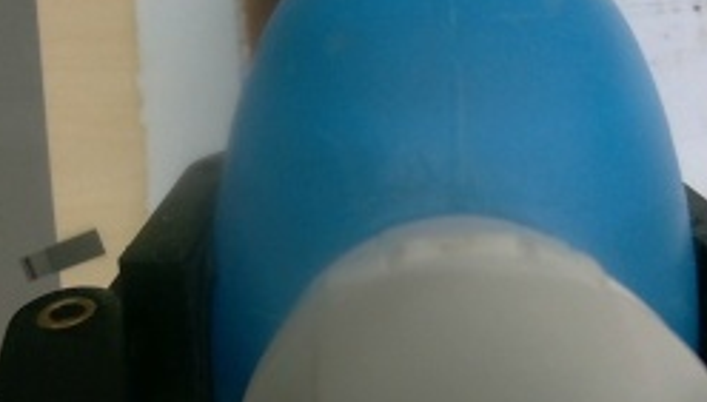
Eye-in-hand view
Tell me how far into the scene the surface at 209,78 sits, measured from the camera. Round it. 43 cm
does the surface at 454,201 exceed 4 cm in distance from the camera Yes
i need the depth for the surface at 115,315
Round it. 7 cm
I'd like to know which is nearer the camera: the surface at 29,129 or the surface at 409,121. The surface at 409,121
How far do you reckon the surface at 454,201 is from the surface at 409,121? Round it. 1 cm
What depth would a depth sensor at the camera report for the surface at 699,101? Round it. 39 cm
Estimate depth: the surface at 372,212. Round it. 7 cm
